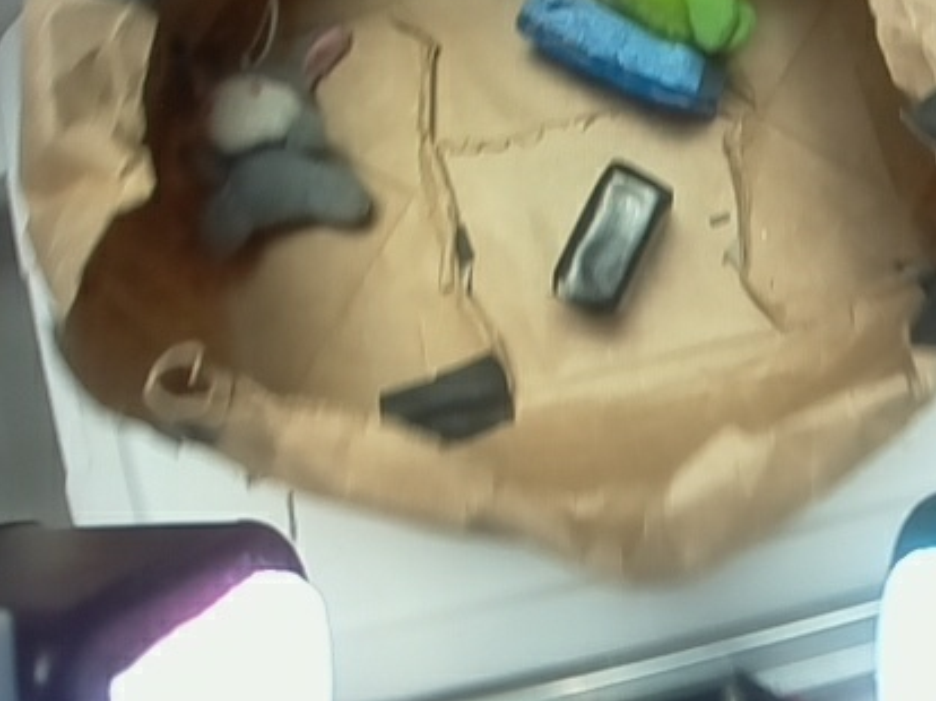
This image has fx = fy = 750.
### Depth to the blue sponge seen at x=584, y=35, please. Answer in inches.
Depth: 10 inches.

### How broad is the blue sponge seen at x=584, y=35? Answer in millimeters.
That'd be about 21 millimeters.

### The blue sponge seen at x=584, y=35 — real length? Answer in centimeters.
Somewhere around 7 centimeters.

